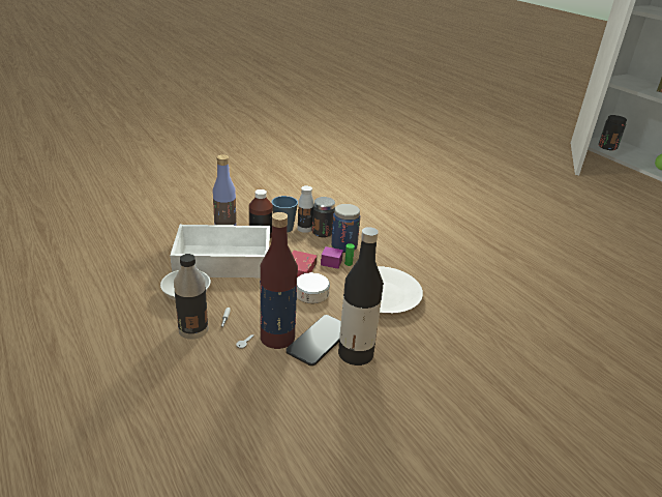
How far away from the viewer does the jar near (345,226) sit? Answer: 4.9 feet.
How far is the surface at (468,175) beyond the surface at (432,234) as seen from the camera? Answer: 1.2 feet.
How far from the surface at (432,234) is the block near (331,257)? Answer: 1.2 feet.
The surface at (579,404) vs the block near (331,257): is the first one nearer the camera? Answer yes or no. Answer: Yes.
Distance between the bottle near (361,304) and the jar near (345,226) please Answer: 1.4 feet.
Compared with the surface at (333,100), is the bottle near (361,304) farther from the camera? Answer yes or no. Answer: No.
